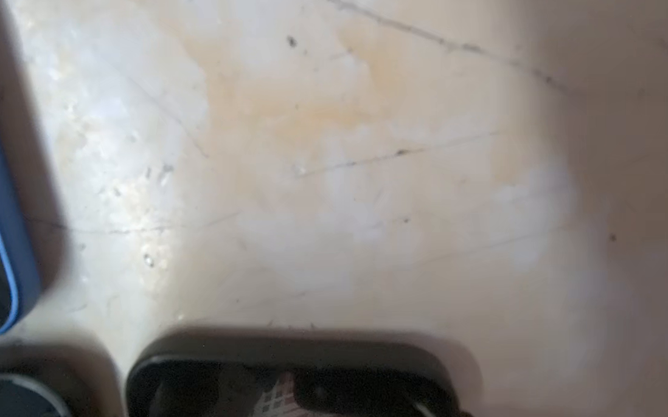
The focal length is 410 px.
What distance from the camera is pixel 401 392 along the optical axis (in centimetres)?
8.7

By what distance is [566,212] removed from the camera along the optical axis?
0.285 feet

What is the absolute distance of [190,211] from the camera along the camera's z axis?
83 millimetres

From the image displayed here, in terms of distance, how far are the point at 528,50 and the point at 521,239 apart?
34 mm

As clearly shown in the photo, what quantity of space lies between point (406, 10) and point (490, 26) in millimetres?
15

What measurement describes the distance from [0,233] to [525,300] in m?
0.108

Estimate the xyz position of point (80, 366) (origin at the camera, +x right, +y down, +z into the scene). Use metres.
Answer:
(-0.062, 0.036, 0.092)

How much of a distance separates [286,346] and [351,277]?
21 millimetres

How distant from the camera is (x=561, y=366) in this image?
0.096 m

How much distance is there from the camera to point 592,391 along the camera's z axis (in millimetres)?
98

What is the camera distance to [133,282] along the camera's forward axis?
8.7 cm

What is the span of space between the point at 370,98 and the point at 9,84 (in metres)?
0.072

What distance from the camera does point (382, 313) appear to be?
0.091 m

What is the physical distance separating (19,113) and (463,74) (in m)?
0.087

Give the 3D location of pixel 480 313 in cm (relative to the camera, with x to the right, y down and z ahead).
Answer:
(3.1, 2.1, 9.2)

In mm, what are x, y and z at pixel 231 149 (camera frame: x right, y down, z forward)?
(-21, -11, 80)

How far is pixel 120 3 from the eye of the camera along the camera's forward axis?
2.83 inches

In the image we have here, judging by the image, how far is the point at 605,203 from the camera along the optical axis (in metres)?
0.087
